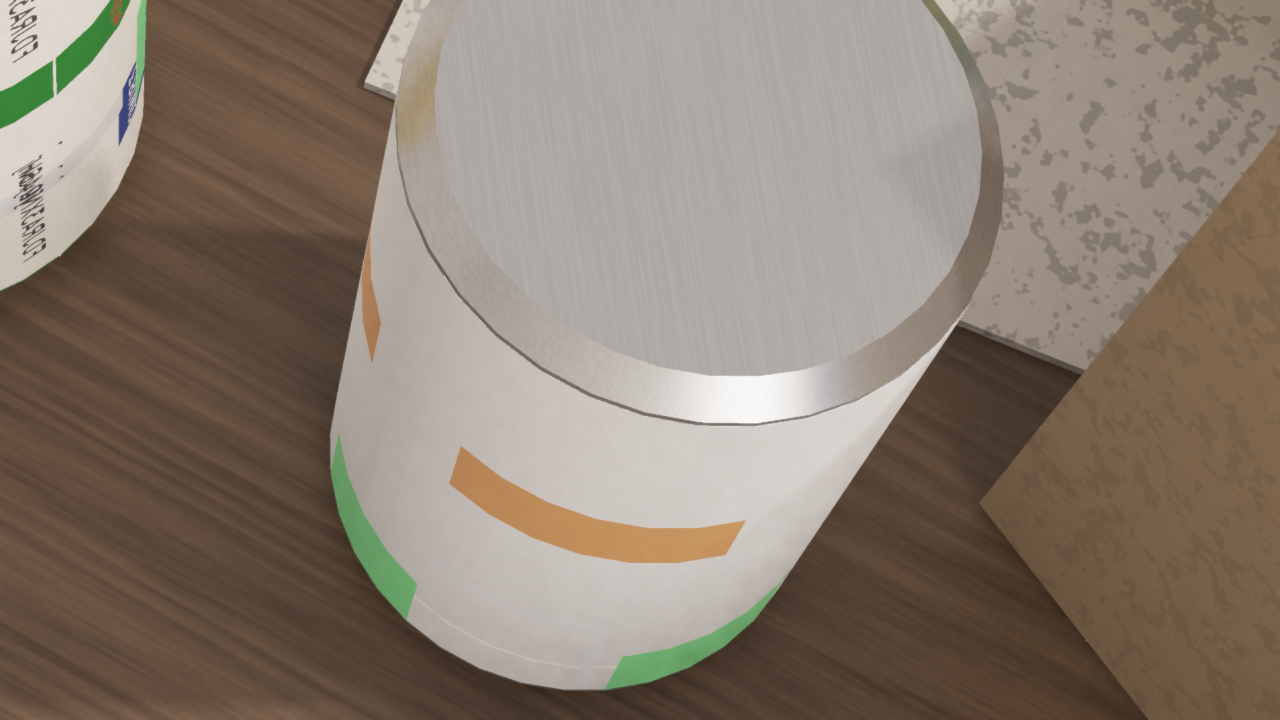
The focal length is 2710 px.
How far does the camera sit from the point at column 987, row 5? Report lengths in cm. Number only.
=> 46.6
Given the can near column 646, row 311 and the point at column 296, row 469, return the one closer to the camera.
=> can near column 646, row 311
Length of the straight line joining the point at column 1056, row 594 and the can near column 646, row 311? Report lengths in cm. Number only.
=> 13.6
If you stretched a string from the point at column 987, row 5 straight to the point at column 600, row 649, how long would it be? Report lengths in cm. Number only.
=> 14.7
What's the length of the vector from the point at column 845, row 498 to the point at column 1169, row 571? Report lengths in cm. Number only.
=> 5.7
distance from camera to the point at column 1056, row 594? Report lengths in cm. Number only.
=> 42.0
